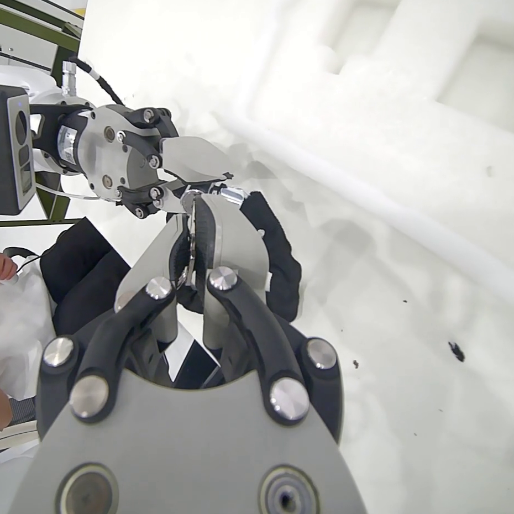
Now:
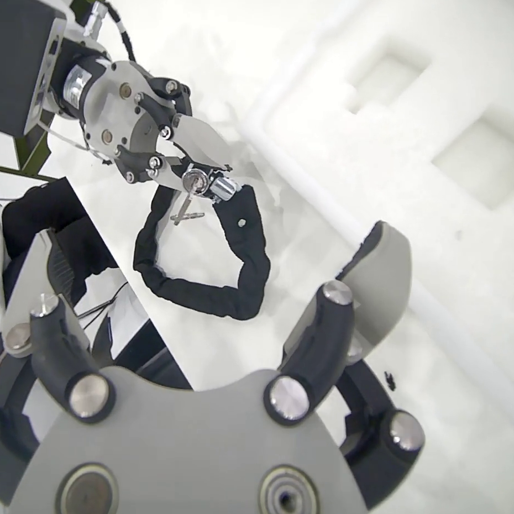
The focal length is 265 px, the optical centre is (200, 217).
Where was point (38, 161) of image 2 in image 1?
[61, 208]
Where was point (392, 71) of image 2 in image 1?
[366, 18]
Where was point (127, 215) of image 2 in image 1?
[149, 241]
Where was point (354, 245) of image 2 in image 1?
[374, 212]
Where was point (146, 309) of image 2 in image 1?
[186, 326]
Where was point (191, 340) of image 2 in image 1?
hidden
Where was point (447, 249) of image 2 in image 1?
[480, 190]
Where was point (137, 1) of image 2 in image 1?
[107, 35]
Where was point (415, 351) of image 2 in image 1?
[475, 312]
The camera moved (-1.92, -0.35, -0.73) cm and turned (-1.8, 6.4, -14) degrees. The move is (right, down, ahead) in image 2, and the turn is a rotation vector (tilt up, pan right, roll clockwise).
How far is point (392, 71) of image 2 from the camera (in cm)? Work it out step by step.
In image 1: (366, 18)
Lens distortion: too large to triangulate
Depth by eye ≈ 19.5 cm
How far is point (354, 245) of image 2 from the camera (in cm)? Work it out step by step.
In image 1: (374, 212)
Lens distortion: too large to triangulate
Depth by eye ≈ 19.3 cm
